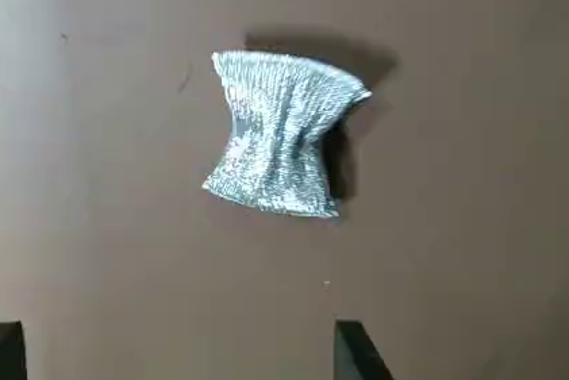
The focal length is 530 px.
(1) In this image, how far are the gripper's fingertips from the silver sponge cloth at x=284, y=99, in millimeters?
Solution: 195
